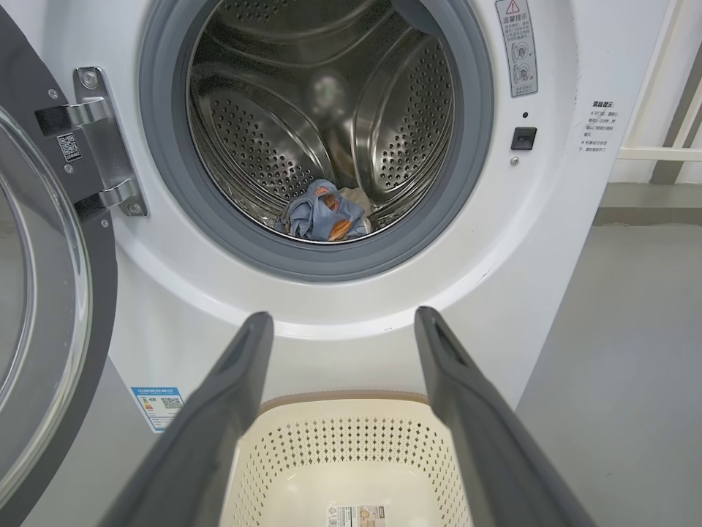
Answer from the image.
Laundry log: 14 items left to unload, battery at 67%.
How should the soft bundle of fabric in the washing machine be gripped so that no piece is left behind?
Gather the whole bundle, then lift gently.
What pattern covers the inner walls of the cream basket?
The walls are covered with rows of small holes.
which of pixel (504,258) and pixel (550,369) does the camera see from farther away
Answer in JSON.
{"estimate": "pixel (550,369)"}
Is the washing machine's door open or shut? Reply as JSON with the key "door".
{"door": "open"}
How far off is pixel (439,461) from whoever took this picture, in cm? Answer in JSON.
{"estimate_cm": 45.3}
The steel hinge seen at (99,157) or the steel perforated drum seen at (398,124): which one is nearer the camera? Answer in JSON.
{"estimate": "steel hinge"}
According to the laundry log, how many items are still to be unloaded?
There are 14 items left to unload.
